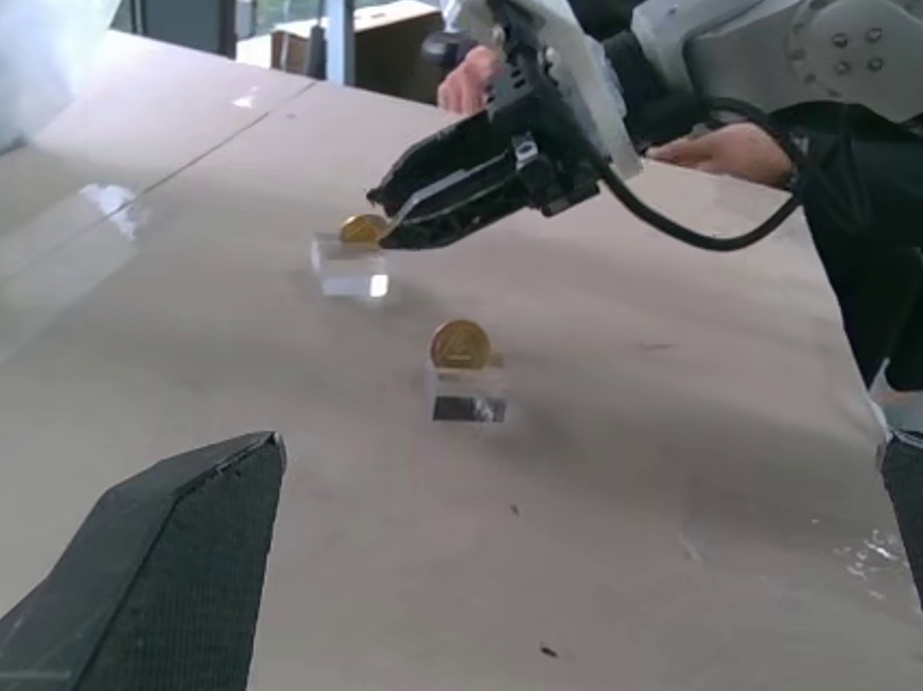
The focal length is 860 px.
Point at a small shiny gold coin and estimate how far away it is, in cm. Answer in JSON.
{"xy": [458, 343], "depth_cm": 33.6}
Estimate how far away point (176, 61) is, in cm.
61.3
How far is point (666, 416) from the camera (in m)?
0.355
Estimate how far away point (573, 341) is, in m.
0.390
